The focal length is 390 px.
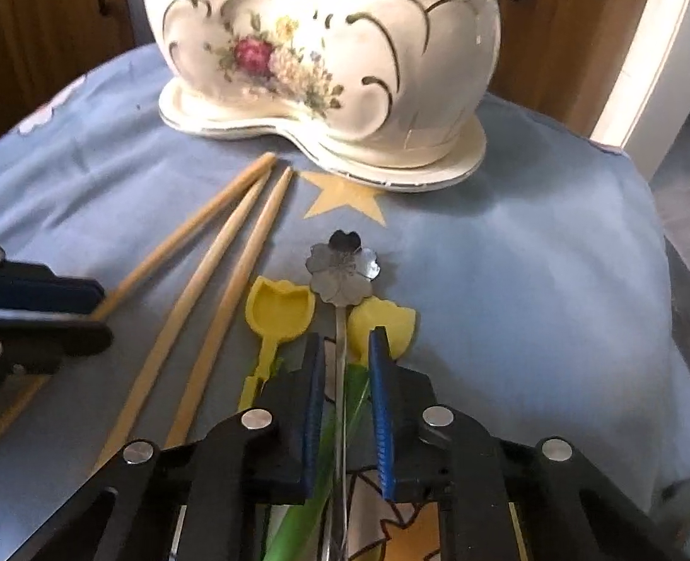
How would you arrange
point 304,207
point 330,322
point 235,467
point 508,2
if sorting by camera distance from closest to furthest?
point 235,467 → point 330,322 → point 304,207 → point 508,2

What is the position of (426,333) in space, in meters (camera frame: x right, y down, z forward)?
(0.030, 0.020, 0.144)

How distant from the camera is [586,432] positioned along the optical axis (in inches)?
4.72

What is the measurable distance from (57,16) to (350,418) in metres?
0.622

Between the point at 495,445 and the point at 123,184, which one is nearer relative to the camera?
the point at 495,445

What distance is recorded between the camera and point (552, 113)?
2.491ft

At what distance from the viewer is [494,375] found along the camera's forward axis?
0.440ft

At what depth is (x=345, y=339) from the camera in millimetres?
140

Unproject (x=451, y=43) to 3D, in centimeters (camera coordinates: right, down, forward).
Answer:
(3.7, -8.0, 11.2)

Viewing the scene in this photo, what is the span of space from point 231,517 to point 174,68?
0.187 meters

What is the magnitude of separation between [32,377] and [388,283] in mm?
154

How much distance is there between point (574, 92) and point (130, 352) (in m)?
0.972

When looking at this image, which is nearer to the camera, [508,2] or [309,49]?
[309,49]

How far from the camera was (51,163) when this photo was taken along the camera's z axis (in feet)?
0.586

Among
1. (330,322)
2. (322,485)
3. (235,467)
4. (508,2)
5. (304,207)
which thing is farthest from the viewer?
(508,2)

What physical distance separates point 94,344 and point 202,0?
0.457 feet

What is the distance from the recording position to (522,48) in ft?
1.961

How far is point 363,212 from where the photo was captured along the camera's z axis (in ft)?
0.579

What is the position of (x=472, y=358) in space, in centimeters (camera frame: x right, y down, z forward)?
(4.7, 2.9, 13.8)

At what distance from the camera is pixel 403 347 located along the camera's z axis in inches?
5.48

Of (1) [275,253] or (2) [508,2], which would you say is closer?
(1) [275,253]

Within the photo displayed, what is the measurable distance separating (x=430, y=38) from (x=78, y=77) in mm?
592

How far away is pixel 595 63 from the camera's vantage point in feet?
2.148
